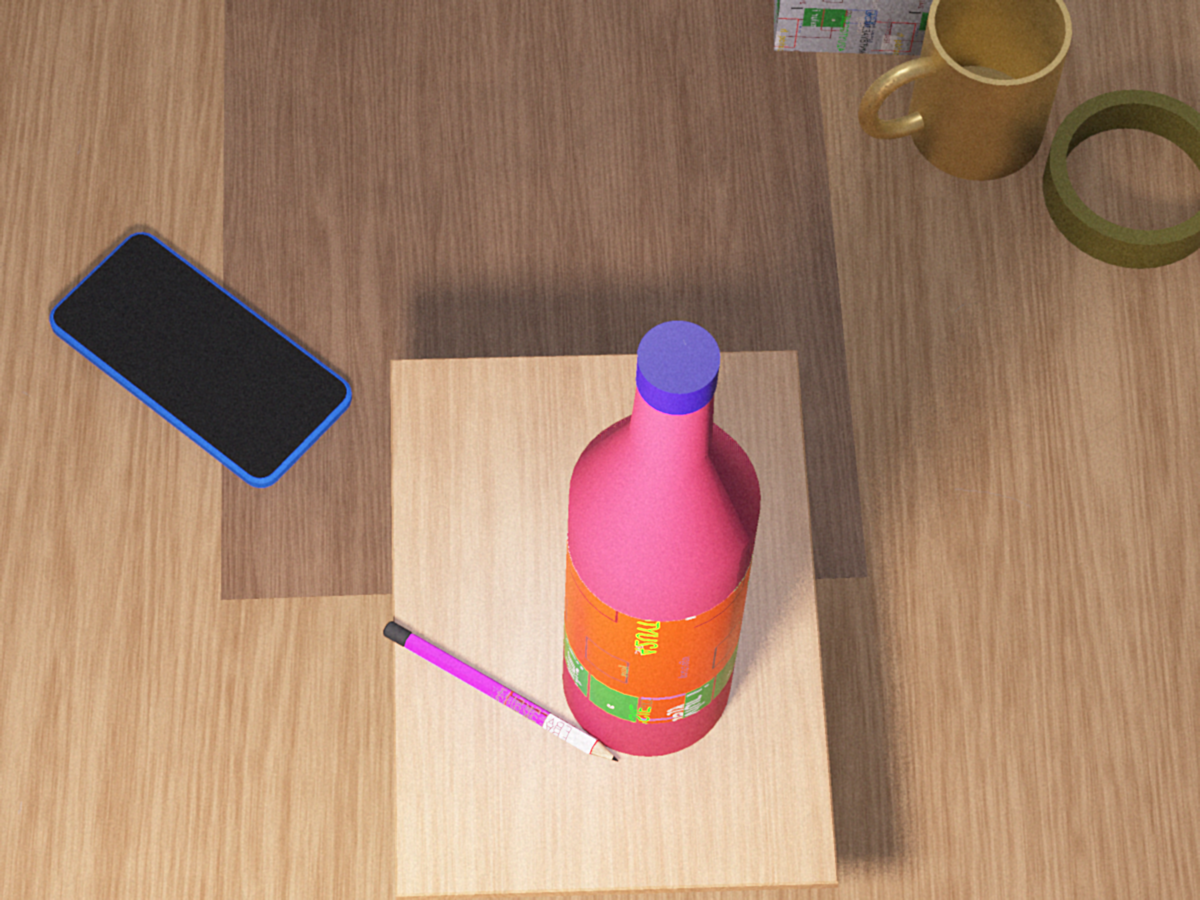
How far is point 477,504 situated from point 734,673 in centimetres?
14.3

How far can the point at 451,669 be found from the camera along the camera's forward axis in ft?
4.461

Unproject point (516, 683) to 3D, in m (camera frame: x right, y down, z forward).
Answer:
(-0.037, 0.105, 1.364)

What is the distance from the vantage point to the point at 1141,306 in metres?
1.537

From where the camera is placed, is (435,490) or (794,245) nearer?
(435,490)

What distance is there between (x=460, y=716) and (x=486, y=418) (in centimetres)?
15.0

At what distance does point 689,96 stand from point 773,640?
1.129 feet

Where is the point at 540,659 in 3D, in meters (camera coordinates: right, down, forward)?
(-0.027, 0.094, 1.370)

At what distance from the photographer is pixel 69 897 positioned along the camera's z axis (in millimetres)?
1384

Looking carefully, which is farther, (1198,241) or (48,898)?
(1198,241)

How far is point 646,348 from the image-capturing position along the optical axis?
1100 mm

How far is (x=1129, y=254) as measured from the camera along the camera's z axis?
60.45 inches

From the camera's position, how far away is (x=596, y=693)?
4.283 feet

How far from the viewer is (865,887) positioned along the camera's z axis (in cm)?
139.5

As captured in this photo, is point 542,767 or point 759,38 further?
point 759,38

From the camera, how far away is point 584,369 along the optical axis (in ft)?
4.715

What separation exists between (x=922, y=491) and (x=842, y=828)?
0.180 metres
